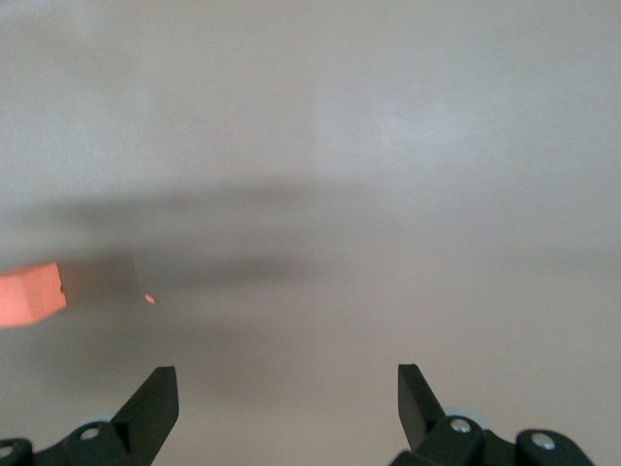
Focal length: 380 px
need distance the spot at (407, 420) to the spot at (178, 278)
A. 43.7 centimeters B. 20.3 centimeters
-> A
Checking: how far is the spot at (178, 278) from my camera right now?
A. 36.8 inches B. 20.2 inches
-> B
